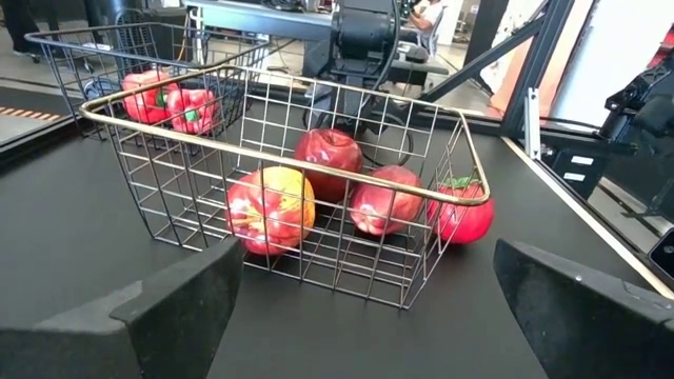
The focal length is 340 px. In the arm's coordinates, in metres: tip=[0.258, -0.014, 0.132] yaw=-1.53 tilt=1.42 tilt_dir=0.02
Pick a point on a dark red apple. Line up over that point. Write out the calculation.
Dark red apple: at (326, 147)
Where the gripper would land: below the image
Offset right in the image ≈ -0.016 m
Offset up in the image ≈ 0.229 m
Image right, in the arm's axes = (cos(yaw), sin(yaw)) = (cos(-1.53), sin(-1.53)) = (0.041, -0.999)
Image up, in the arm's axes = (-sin(yaw), cos(yaw)) = (0.999, 0.041)
Move = offset right * image right + offset up * image up = -0.016 * (0.041, -0.999) + 0.229 * (0.999, 0.041) = (0.228, 0.025) m
New position = tip + move = (0.258, -0.014) + (0.228, 0.025) = (0.486, 0.011) m
Length of the move = sqrt(0.228^2 + 0.025^2) = 0.229 m
Lined up already (within 0.02 m)? 0.229 >= 0.02, so no
